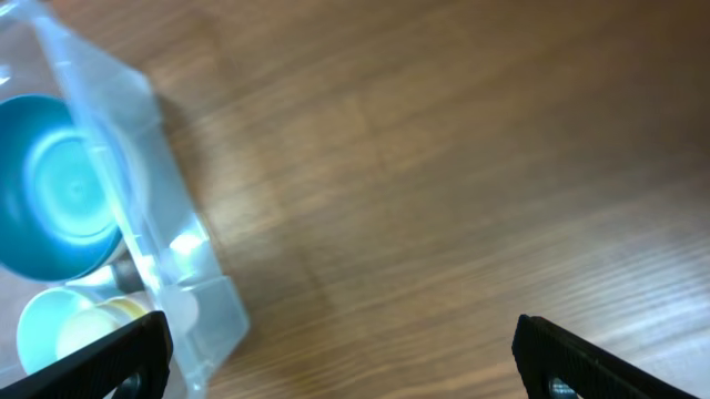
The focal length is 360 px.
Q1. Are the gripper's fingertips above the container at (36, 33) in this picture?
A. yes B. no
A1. B

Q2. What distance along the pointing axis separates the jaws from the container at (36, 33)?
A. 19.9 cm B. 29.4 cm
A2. B

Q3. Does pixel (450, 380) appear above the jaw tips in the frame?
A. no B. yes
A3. A

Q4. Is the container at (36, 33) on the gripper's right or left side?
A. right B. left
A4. B

